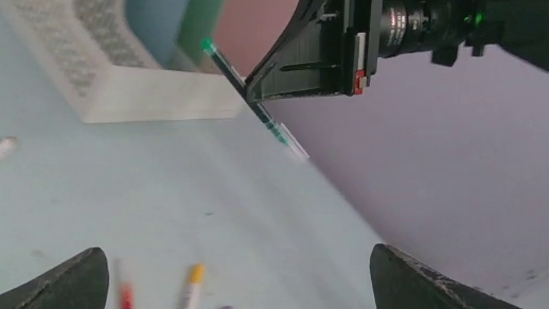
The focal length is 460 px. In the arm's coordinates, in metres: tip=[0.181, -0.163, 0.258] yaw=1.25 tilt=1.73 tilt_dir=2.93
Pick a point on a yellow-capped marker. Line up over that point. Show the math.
Yellow-capped marker: pixel (191, 297)
Going straight down, the gripper lands: below the image
Offset right in the image ≈ 0.103 m
Offset up in the image ≈ 0.195 m
Image right, in the arm's axes = (cos(yaw), sin(yaw)) = (cos(1.25), sin(1.25)) = (0.315, 0.949)
Image up, in the arm's axes = (-sin(yaw), cos(yaw)) = (-0.949, 0.315)
Move = offset right × image right + offset up × image up = 0.103 × (0.315, 0.949) + 0.195 × (-0.949, 0.315) = (-0.153, 0.159) m
Target = tip + move = (0.181, -0.163) + (-0.153, 0.159) = (0.028, -0.004) m
Length of the move = √((-0.153)² + 0.159²) = 0.221 m
Lined up to begin with (within 0.02 m)? 0.221 ≥ 0.02, so no
